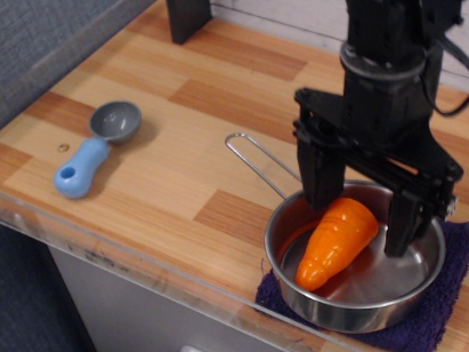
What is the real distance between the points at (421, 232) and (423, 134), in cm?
6.0
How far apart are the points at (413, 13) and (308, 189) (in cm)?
13.1
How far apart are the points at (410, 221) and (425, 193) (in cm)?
1.7
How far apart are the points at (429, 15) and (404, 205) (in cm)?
9.7
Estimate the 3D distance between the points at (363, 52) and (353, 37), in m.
0.008
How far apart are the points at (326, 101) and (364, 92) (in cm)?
4.5
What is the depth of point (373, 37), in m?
0.31
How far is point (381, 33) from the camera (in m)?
0.30
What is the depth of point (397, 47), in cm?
30.4
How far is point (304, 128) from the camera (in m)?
0.37
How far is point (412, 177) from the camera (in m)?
0.35
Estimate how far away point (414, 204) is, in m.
0.34
